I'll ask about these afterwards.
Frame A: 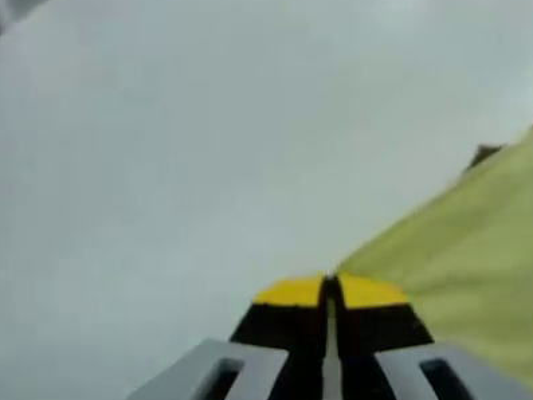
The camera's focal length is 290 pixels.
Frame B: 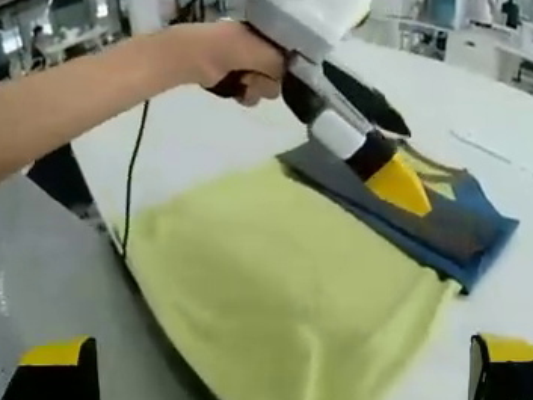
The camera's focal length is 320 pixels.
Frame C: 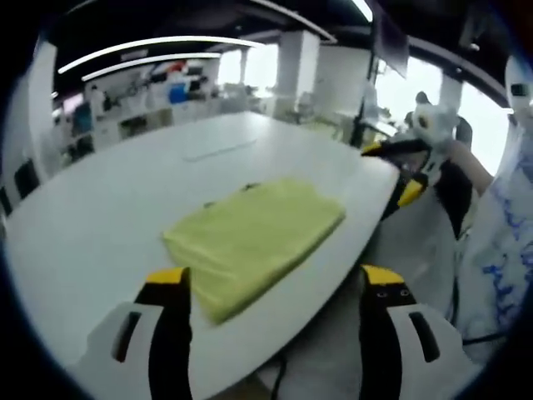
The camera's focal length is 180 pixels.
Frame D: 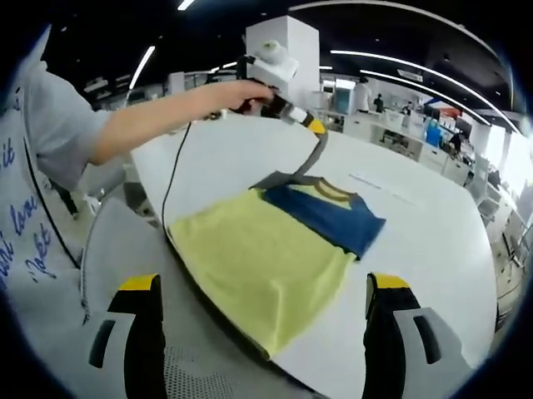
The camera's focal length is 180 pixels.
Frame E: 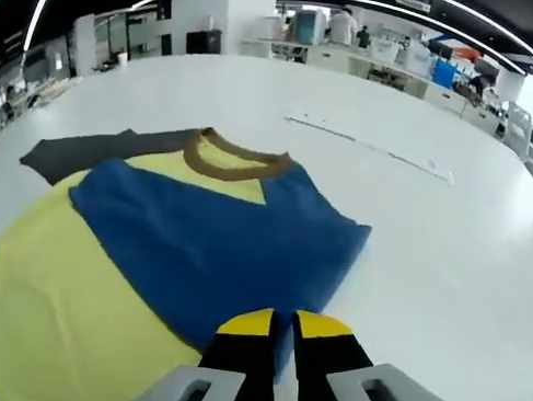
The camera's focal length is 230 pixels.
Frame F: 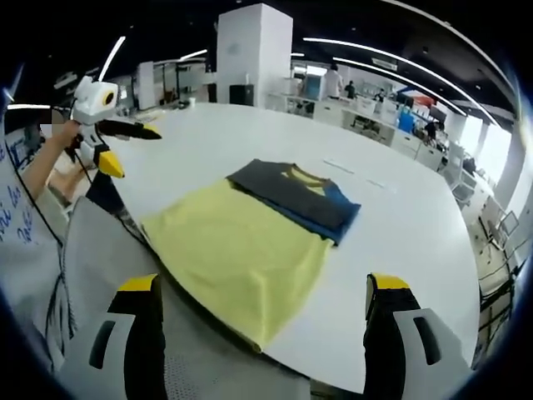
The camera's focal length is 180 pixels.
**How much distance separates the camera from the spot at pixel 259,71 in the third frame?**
423.2 cm

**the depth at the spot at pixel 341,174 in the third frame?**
57.7 cm

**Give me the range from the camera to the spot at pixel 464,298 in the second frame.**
26.5 cm

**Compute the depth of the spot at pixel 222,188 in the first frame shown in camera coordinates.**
16.3 cm

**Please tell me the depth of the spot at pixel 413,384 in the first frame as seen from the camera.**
5.0 cm

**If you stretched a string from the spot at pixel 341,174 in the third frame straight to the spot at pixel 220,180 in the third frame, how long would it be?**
39.3 cm

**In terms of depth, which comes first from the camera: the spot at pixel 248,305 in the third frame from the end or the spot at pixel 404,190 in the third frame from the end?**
the spot at pixel 248,305 in the third frame from the end

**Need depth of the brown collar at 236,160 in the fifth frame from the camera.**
26.1 cm

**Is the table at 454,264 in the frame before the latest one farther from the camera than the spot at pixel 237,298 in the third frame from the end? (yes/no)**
no

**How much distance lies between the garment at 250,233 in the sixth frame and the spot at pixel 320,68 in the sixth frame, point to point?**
556.6 cm

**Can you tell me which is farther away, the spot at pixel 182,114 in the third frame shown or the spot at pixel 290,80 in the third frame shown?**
the spot at pixel 290,80 in the third frame shown

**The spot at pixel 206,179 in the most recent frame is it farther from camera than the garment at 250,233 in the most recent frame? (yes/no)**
yes

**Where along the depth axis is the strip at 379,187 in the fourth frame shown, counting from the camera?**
50.8 cm

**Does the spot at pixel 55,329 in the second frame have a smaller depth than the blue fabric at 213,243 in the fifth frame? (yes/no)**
no

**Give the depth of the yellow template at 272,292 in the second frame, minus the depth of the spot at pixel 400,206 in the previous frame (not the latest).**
7.6 cm

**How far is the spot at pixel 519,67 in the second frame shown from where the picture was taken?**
318.8 cm

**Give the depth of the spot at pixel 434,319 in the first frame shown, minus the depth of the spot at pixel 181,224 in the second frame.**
-27.4 cm

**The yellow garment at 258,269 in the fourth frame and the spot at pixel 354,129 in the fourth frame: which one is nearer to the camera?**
the yellow garment at 258,269 in the fourth frame

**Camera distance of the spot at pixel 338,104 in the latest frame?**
216.4 cm

